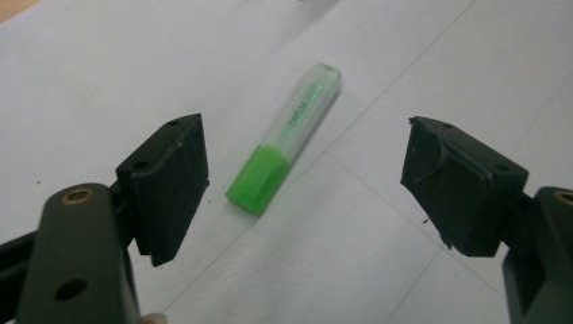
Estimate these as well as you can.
Which of the highlighter seen at <284, 139> and point <446, 14> is at the greater distance from the camera?
=> Point <446, 14>.
Find the distance between point <222, 161> and the camera.
=> 20.2 centimeters.
Find the depth of point <502, 307>.
=> 15.9 centimeters.
quick q: point <8, 134> farther from cam than point <369, 254>? (yes/no)
=> Yes.
Say the depth of point <258, 169>.
=> 18.4 centimeters.
What distance separates point <464, 166> from the camera?
=> 8.0 centimeters.
Measure the highlighter seen at <284, 139> to point <446, 14>, straight line.
=> 18.4 centimeters.
